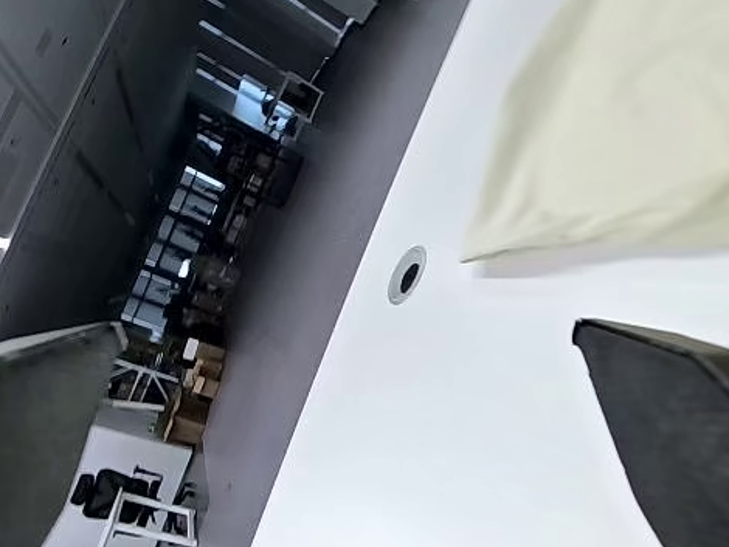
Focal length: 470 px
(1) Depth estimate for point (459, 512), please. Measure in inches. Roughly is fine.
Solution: about 10 inches
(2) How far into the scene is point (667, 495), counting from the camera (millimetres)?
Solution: about 66 millimetres
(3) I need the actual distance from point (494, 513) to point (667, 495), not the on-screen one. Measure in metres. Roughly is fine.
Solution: about 0.19 metres
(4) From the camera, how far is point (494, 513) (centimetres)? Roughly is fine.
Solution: about 23 centimetres
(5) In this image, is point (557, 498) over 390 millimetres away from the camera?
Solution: no
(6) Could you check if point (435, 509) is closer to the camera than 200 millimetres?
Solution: no
